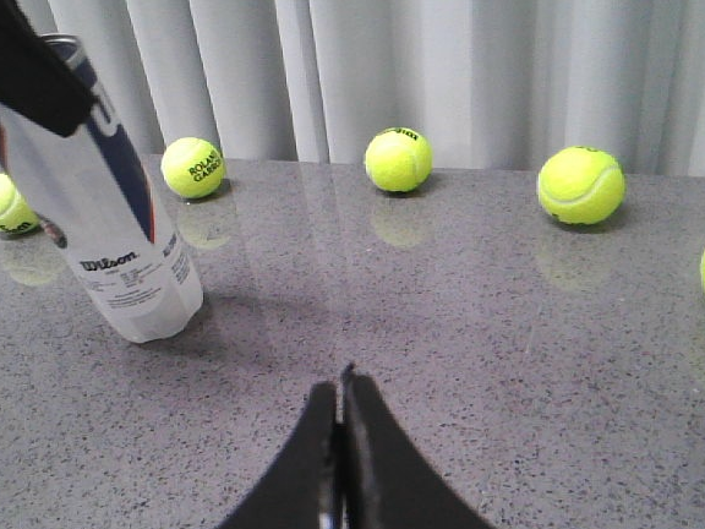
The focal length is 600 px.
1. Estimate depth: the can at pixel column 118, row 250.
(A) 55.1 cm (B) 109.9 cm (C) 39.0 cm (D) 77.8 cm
(C)
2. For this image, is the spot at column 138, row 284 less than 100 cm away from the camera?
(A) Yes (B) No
(A)
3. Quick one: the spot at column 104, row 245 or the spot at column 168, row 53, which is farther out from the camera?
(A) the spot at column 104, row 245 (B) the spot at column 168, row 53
(B)
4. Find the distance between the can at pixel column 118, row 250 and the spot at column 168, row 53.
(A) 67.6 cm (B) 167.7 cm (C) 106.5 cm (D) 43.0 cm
(D)
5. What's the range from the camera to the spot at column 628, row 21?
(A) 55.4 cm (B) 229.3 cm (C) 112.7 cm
(A)
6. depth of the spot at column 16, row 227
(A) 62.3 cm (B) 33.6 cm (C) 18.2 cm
(A)
